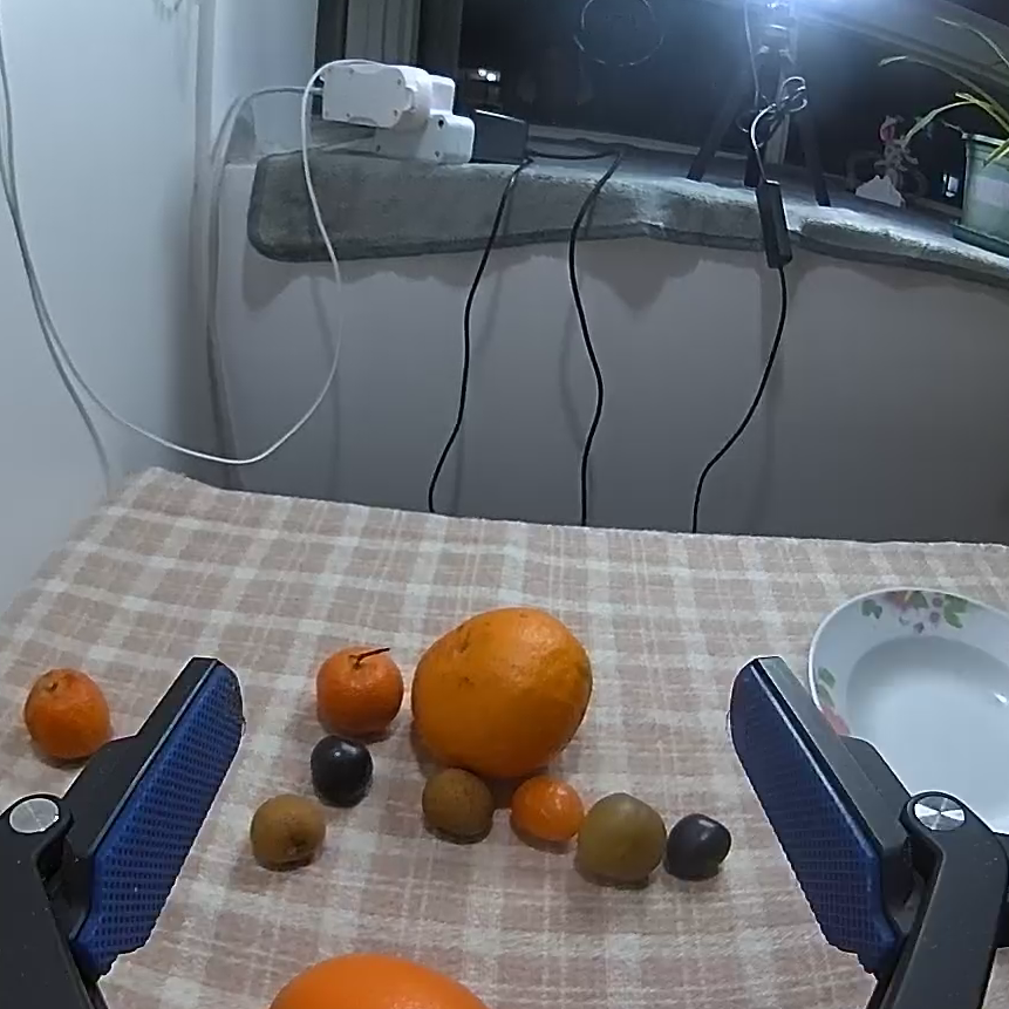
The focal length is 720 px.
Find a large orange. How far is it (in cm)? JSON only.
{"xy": [503, 689], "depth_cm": 25.3}
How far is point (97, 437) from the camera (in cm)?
42.6
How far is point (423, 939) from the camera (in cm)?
20.8
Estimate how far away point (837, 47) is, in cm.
105.4
